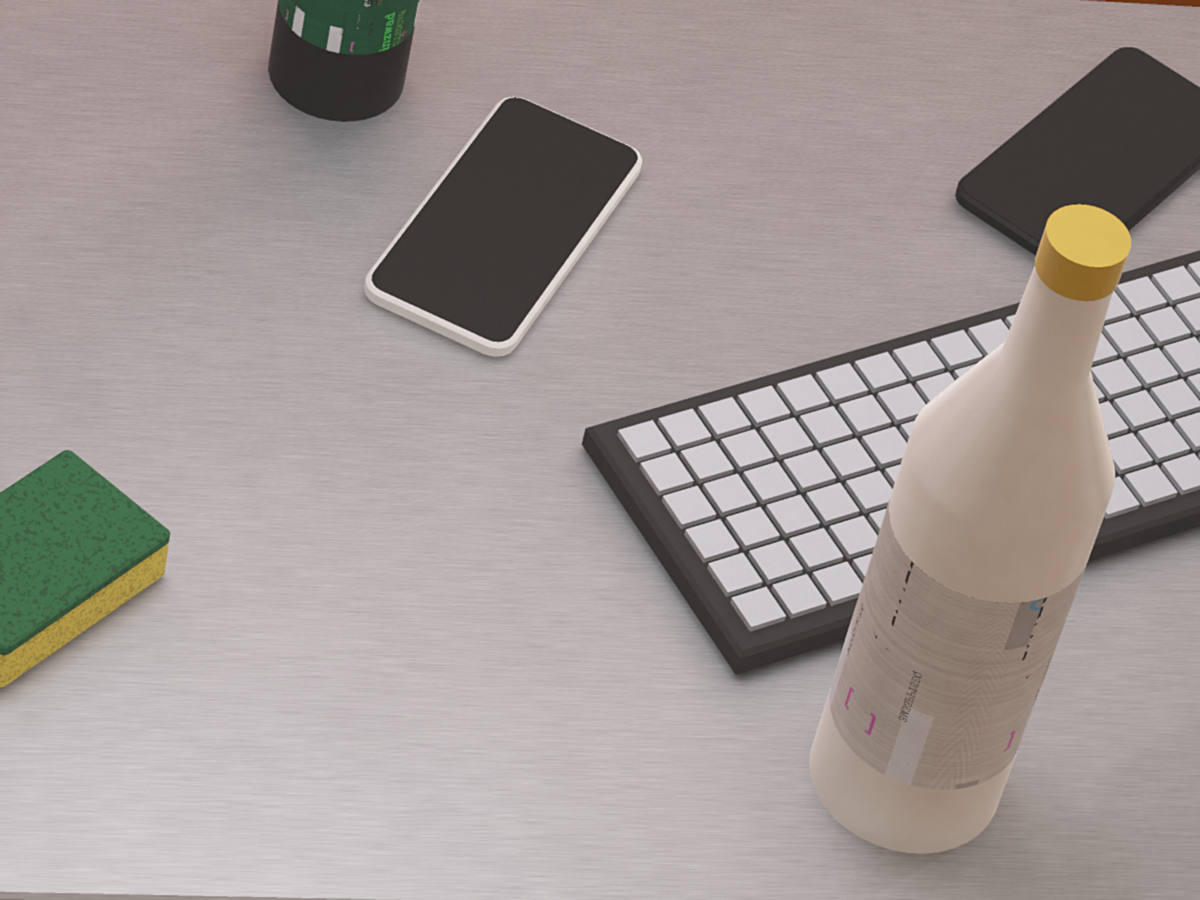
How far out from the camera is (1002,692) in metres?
1.735

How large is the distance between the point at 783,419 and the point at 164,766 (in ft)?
1.036

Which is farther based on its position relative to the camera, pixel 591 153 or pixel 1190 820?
pixel 591 153

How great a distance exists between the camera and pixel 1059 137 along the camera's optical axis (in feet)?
6.824

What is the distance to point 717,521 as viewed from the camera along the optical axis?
6.164 feet

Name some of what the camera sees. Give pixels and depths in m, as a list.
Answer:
- phone (1092, 150): 2.078 m

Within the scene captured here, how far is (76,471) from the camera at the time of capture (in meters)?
1.829

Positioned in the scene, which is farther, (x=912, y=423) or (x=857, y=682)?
(x=912, y=423)

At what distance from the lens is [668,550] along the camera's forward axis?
187.0cm

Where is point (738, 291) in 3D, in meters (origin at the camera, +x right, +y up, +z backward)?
(0.059, 0.068, -1.993)

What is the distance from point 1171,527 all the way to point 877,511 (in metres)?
0.128

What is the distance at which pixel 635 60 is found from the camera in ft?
6.826

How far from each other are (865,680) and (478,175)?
13.99 inches

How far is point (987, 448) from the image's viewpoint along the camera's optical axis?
1658 millimetres

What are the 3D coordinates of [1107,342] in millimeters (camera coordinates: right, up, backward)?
(215, 46, -1985)

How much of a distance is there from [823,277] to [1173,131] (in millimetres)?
196

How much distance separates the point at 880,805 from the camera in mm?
1786

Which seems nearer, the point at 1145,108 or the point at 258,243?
the point at 258,243
